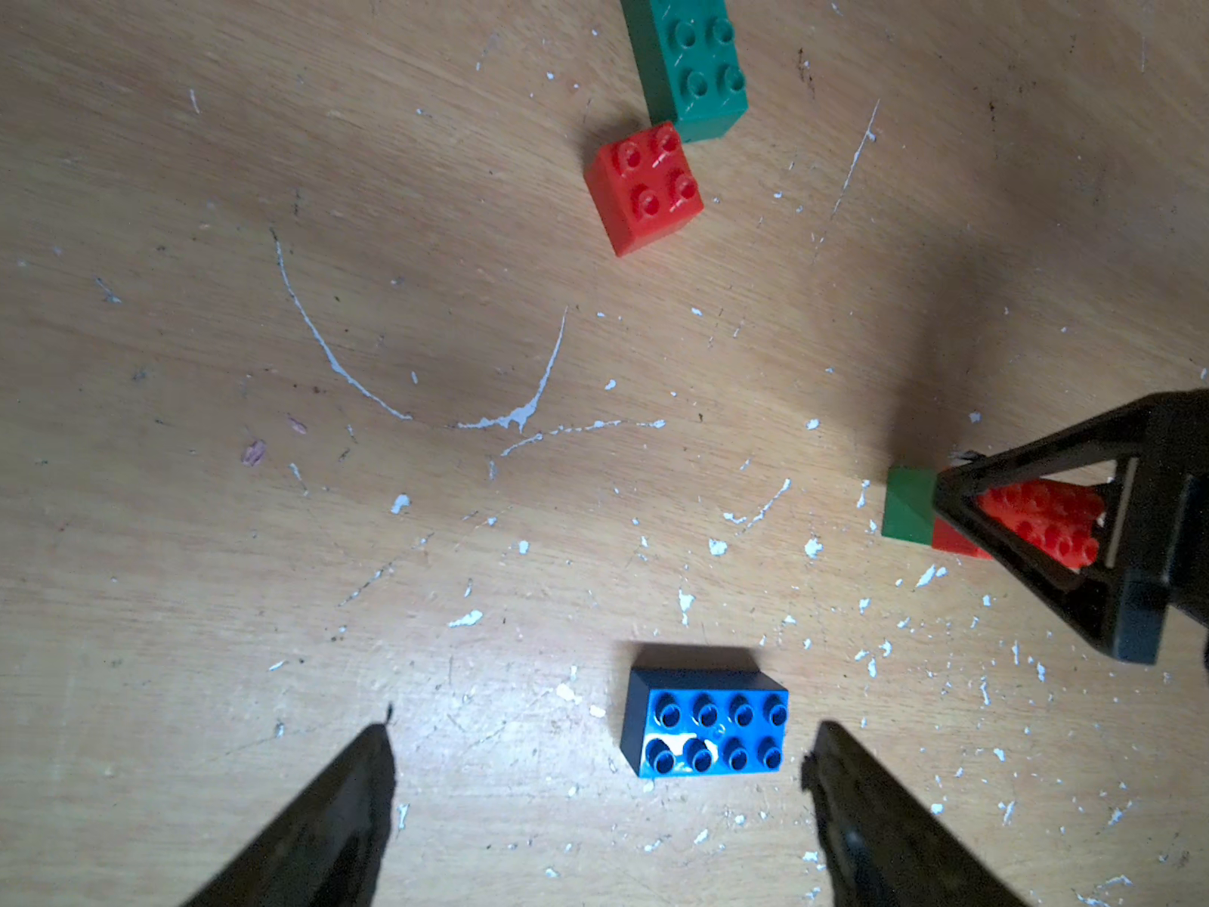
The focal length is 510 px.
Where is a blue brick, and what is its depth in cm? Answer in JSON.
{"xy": [702, 719], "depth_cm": 19.8}
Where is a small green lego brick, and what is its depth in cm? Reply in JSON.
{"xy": [681, 32], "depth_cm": 19.0}
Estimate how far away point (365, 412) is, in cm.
17.4
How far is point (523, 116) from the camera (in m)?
0.188
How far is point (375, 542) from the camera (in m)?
0.177
